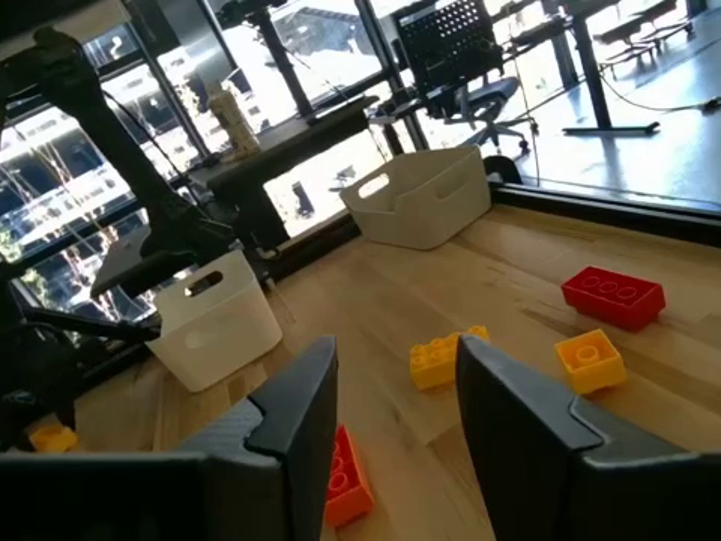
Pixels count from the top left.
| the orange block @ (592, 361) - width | 3.2 cm. |
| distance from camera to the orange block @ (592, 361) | 30.1 cm. |
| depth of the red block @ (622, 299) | 33.9 cm. |
